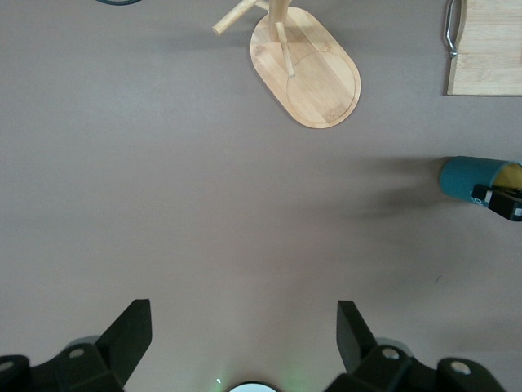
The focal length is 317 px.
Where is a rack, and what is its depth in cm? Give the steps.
Pixel: (315, 77)
Opposite edges: (265, 85), (326, 29)
Apparent span = √((326 − 265)² + (85 − 29)²) = 83 px
True span ≈ 13.3 cm
Distance = focal length × true span ÷ apparent span = 317 × 13.3 ÷ 83 = 50.8 cm
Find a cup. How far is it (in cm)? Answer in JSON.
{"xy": [473, 176], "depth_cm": 50.5}
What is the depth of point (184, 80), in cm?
55.4
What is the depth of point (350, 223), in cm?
61.3
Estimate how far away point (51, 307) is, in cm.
65.9
